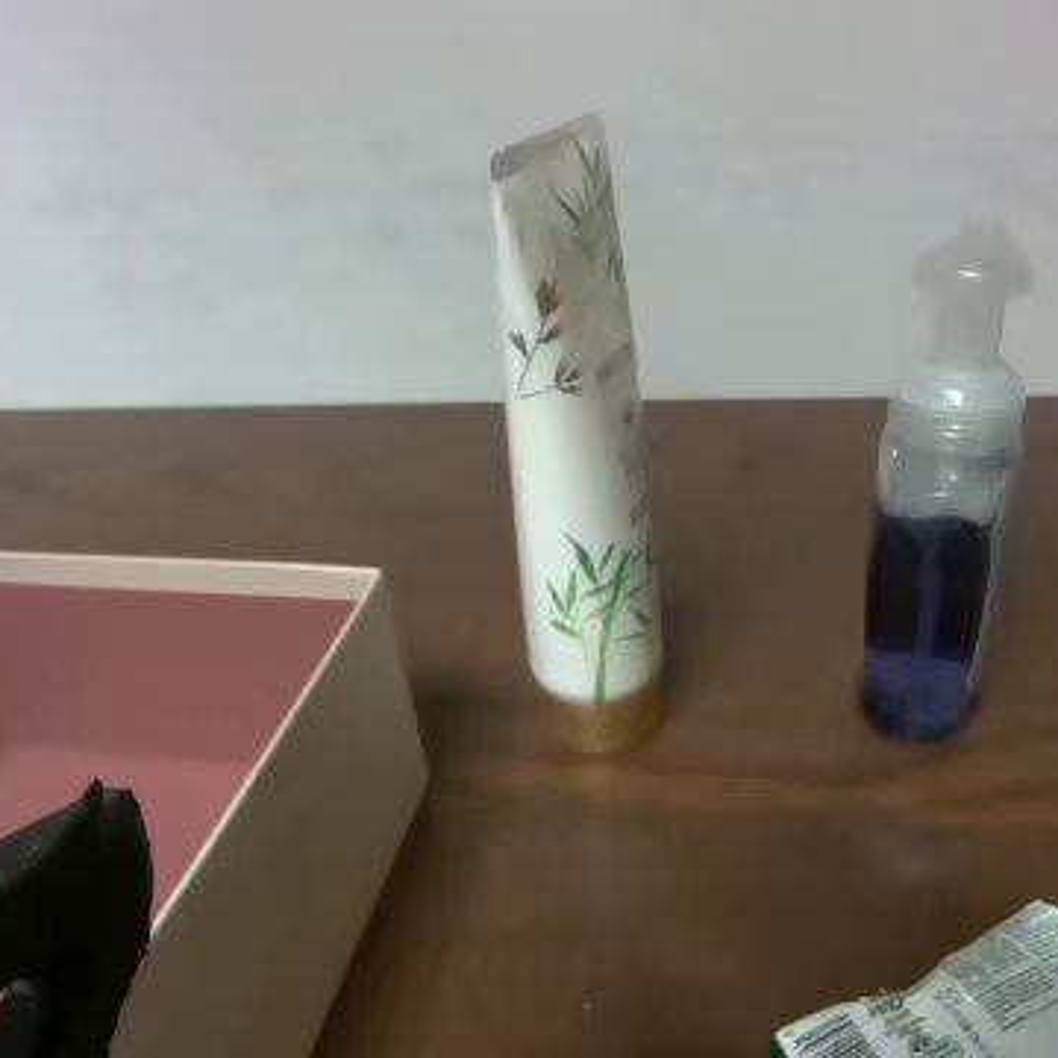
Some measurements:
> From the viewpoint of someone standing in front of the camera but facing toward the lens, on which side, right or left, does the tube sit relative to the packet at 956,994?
right
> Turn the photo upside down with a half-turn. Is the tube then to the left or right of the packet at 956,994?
right
